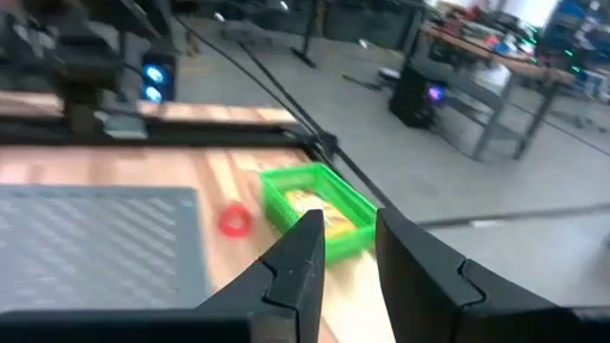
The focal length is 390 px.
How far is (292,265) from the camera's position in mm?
72

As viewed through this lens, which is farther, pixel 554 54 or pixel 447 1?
pixel 447 1

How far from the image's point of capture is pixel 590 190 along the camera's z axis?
3.20 meters

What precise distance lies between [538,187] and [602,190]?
2.418ft

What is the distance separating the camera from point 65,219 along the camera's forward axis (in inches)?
10.38

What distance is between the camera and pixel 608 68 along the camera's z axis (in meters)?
4.74

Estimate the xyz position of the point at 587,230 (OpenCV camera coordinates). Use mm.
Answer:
(1953, 405, 2592)

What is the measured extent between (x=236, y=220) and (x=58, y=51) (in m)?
0.31

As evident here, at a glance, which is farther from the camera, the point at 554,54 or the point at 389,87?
the point at 389,87

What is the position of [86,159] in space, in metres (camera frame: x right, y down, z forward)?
(-0.309, -0.017, 0.561)

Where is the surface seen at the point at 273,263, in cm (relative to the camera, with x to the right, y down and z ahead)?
(-0.6, 1.7, 7.3)

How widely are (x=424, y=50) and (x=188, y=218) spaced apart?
12.643 ft

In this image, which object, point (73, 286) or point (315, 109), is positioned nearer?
point (73, 286)

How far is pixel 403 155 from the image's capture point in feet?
9.88

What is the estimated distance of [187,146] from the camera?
651 millimetres

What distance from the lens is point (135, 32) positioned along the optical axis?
1.293 feet

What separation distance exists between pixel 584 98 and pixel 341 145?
4.16 m

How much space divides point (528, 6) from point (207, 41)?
11.093 ft

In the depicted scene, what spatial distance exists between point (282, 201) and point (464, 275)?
433 mm

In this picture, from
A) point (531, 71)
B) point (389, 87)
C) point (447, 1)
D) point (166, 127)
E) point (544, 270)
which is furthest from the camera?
point (389, 87)

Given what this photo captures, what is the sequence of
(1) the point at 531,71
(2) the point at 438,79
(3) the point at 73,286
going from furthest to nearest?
(2) the point at 438,79, (1) the point at 531,71, (3) the point at 73,286

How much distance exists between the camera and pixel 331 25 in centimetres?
497.5

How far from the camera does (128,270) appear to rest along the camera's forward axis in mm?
237
